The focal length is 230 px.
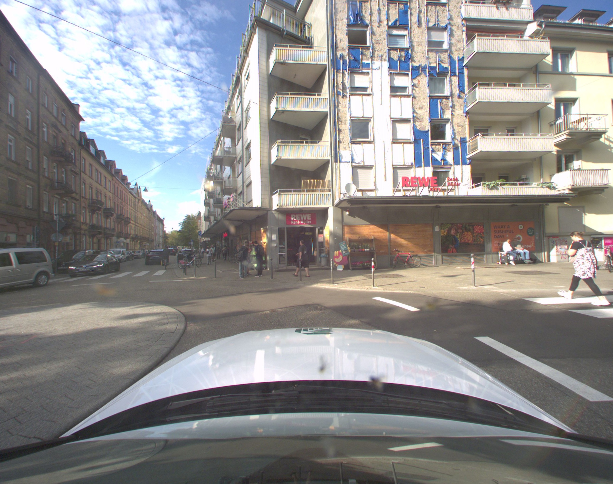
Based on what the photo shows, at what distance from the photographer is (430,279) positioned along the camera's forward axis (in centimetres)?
885

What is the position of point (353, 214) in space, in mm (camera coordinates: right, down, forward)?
(2420, -1438, 12920)

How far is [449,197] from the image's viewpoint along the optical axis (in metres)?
11.4

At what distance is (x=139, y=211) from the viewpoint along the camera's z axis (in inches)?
2702

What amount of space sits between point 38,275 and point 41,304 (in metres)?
5.86

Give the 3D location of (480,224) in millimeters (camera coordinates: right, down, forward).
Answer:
(9930, -951, 13447)

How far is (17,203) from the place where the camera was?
18.8 meters

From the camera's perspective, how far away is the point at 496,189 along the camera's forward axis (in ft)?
41.5

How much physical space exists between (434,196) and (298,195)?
276 inches

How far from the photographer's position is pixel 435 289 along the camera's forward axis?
7097mm

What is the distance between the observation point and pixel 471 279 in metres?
8.64

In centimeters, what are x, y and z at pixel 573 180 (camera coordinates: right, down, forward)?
(1495, -339, 1306)

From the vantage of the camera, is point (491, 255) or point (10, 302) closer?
point (10, 302)

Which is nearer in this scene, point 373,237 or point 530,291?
point 530,291

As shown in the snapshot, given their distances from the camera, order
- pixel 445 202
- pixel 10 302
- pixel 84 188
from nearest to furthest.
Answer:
pixel 10 302 → pixel 445 202 → pixel 84 188

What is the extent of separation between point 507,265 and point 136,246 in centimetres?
7977

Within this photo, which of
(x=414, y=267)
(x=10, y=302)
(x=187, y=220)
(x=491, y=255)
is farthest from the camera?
(x=187, y=220)

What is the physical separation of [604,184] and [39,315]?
1041 inches

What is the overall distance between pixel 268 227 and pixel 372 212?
6087mm

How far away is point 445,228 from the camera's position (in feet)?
43.6

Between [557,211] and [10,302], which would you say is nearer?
[10,302]

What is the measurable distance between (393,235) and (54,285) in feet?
55.8

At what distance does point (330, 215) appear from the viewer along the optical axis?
1294cm
